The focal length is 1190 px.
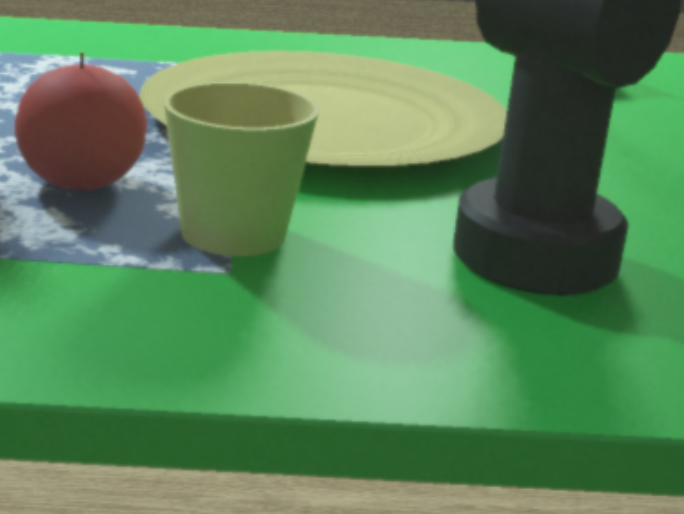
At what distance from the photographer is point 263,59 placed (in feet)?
3.183

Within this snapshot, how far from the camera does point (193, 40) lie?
1063 millimetres

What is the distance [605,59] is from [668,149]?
1.040ft

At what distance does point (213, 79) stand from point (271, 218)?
0.303m

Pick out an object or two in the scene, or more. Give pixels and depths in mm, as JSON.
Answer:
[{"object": "plate", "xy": [356, 104], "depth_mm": 912}, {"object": "cup", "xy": [238, 164], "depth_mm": 620}]

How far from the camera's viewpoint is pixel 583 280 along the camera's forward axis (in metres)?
0.643

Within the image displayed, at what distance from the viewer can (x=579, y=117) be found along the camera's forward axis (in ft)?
2.043

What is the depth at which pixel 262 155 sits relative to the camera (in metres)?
0.619

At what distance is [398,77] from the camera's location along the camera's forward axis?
960 mm

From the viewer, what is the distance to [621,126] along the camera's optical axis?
933mm

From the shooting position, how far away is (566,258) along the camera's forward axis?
635mm

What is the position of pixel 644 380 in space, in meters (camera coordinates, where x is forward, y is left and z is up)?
(0.574, -0.139, -0.056)

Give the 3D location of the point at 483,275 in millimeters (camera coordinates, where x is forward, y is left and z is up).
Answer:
(653, -75, -9)
